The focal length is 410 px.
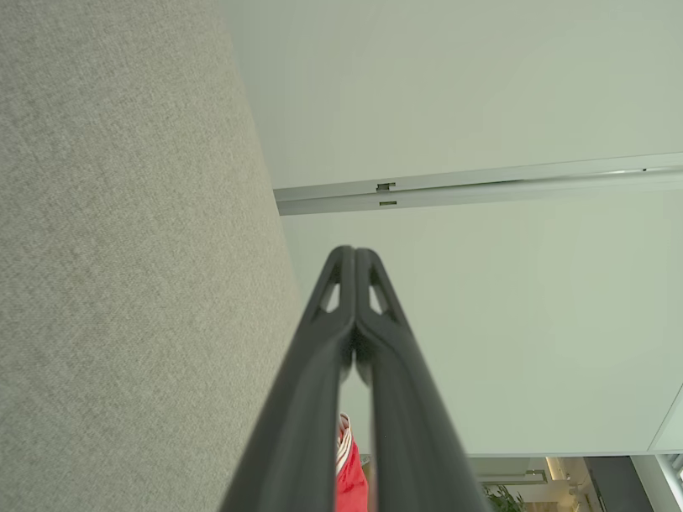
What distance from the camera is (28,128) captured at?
0.148m

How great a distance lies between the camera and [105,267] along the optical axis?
186mm

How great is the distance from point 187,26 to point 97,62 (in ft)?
0.359

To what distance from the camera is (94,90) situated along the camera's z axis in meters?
0.181

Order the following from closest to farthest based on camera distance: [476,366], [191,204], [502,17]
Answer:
1. [191,204]
2. [502,17]
3. [476,366]

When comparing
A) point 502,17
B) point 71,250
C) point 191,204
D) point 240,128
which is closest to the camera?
point 71,250

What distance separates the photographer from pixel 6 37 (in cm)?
13.8

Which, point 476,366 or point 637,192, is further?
point 476,366

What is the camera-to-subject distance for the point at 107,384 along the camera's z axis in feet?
0.615

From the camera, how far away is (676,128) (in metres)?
0.594

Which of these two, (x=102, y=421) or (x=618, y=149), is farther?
(x=618, y=149)

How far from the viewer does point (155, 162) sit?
0.226 meters

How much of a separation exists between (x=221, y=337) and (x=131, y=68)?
0.592 ft

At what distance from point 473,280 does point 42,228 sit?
78.9cm

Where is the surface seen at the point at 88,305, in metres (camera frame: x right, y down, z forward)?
(-0.110, 0.021, 0.177)

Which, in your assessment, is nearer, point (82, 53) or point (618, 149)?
point (82, 53)

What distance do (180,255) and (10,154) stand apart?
0.372ft

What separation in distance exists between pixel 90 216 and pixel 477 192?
2.195ft

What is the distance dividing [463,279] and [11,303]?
2.587 ft

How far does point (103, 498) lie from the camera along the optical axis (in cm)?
18.3

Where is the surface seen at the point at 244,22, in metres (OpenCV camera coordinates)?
(-0.148, -0.361, 0.609)

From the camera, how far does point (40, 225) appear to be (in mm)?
154

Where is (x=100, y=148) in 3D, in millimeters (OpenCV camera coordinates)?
(-111, -50, 184)
